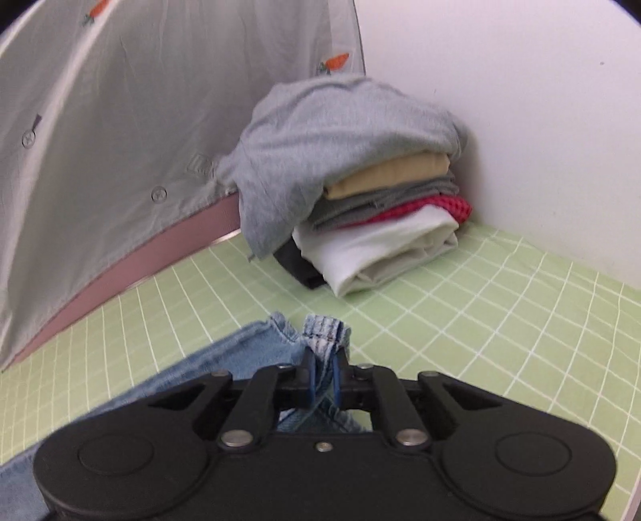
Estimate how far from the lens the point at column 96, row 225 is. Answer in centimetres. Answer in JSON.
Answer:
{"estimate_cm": 39.9}
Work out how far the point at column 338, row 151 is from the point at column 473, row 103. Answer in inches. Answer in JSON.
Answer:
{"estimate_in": 10.9}
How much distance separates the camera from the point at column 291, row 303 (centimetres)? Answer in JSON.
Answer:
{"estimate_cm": 36.6}
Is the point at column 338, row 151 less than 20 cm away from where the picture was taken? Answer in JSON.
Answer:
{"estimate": false}
